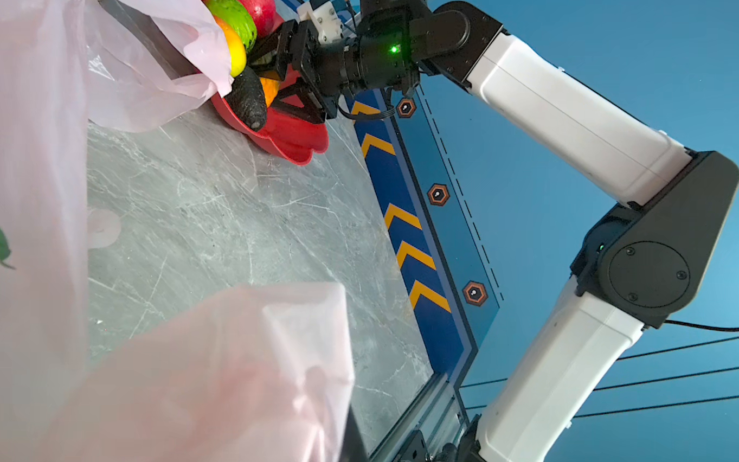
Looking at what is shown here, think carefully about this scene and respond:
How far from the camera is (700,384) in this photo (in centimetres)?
61.9

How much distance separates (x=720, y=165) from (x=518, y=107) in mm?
141

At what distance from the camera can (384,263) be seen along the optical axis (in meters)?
0.683

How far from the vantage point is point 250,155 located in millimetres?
425

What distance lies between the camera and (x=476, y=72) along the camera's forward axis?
34.4 centimetres

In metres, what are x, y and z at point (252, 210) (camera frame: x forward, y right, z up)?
(0.398, -0.133, 0.022)

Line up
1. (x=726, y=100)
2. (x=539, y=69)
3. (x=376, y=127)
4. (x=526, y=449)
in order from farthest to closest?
(x=376, y=127)
(x=726, y=100)
(x=526, y=449)
(x=539, y=69)

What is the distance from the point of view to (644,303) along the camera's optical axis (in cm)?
31.8

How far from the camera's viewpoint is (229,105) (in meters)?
0.354

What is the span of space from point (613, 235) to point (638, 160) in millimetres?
59

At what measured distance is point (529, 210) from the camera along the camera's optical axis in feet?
2.372

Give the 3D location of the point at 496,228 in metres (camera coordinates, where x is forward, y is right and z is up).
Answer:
(0.744, 0.242, 0.008)

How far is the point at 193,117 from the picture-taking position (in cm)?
35.8

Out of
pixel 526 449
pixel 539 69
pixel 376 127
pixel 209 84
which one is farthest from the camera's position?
pixel 376 127

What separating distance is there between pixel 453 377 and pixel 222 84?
0.665 meters

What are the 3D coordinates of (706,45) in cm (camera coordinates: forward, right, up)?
(61.0, 51.4, 27.0)

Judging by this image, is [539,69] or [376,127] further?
[376,127]

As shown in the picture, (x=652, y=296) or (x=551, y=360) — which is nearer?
(x=652, y=296)

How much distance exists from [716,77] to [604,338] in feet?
1.697

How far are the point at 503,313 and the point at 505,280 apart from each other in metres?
0.058

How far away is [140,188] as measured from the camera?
28.0 cm

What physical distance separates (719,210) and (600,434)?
1.686 feet
